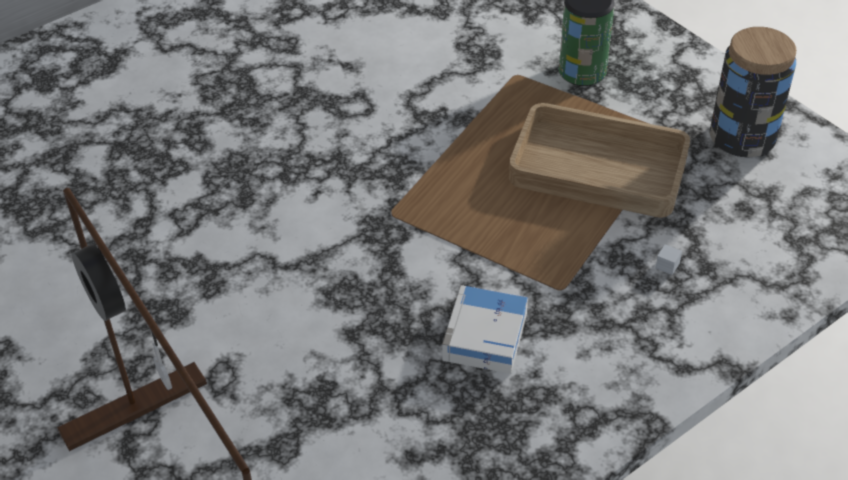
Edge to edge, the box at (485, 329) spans 0.08m.
